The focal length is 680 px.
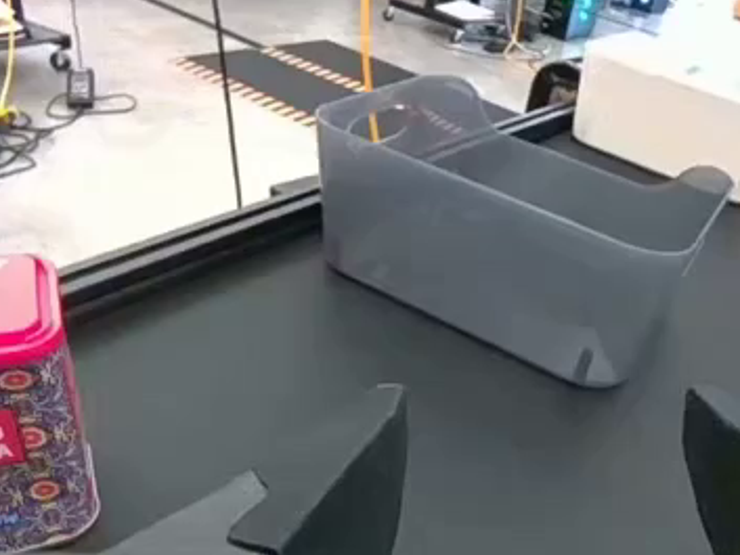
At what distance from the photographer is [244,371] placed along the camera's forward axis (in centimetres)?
30.6

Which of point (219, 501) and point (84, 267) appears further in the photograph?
point (84, 267)

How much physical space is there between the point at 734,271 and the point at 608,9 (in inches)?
196.89

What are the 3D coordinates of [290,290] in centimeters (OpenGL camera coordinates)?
(-3.9, -0.7, -36.0)

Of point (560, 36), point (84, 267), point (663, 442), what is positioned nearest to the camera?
point (663, 442)

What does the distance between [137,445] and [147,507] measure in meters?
0.030

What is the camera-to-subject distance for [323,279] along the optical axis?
370 millimetres

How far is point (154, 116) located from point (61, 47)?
0.630 m

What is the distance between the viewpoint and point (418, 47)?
4.307 m

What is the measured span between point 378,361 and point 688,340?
0.177m

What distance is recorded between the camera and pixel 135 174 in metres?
2.402

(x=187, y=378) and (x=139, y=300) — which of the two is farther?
(x=139, y=300)

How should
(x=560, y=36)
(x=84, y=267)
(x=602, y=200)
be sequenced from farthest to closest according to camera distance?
(x=560, y=36), (x=602, y=200), (x=84, y=267)

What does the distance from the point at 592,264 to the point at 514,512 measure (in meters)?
0.104

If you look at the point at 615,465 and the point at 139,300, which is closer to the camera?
the point at 615,465

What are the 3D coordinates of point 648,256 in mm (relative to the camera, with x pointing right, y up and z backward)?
(111, 9, -258)

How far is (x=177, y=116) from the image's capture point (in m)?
2.877

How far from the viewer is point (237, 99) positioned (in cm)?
313.5

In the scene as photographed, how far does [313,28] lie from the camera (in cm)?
433.0

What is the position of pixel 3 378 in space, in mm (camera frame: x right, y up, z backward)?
(-92, -26, -189)

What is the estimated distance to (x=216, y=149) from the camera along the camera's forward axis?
2.646m

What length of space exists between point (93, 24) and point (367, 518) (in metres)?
4.131

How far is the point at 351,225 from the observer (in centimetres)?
34.9
